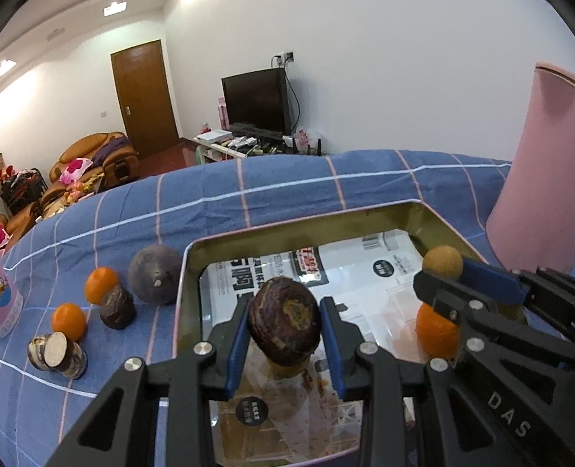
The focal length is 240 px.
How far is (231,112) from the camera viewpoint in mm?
1755

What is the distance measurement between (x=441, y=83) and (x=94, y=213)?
1124 mm

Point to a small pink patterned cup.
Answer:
(1,300)

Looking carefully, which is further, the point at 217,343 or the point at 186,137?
the point at 186,137

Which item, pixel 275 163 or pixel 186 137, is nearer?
pixel 275 163

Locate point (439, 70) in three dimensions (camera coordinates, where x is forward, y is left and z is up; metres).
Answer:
(0.637, -0.609, 0.663)

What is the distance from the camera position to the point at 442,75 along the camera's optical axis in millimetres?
641

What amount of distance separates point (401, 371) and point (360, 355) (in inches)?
0.66

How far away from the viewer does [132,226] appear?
0.682 ft

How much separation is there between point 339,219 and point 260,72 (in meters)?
1.503

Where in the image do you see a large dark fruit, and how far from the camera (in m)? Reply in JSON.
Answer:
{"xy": [154, 275], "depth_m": 0.148}

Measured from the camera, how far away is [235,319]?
96 mm

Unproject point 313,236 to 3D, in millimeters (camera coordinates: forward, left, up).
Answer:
(195, -21, -2)

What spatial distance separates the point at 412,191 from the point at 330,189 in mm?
91

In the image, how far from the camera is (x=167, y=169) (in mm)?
2812

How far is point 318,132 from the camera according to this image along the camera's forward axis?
136.0 cm

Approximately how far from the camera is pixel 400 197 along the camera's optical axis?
221 millimetres

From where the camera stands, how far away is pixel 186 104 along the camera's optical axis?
2.987m

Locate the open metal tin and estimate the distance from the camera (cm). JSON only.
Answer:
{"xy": [187, 265], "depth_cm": 14.9}

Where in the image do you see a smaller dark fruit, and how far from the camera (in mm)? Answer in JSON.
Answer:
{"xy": [116, 308], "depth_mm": 146}

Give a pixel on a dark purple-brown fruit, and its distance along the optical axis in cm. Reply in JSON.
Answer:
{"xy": [284, 321], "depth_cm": 9.6}

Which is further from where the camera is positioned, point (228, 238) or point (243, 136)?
point (243, 136)

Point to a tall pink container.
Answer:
(544, 172)
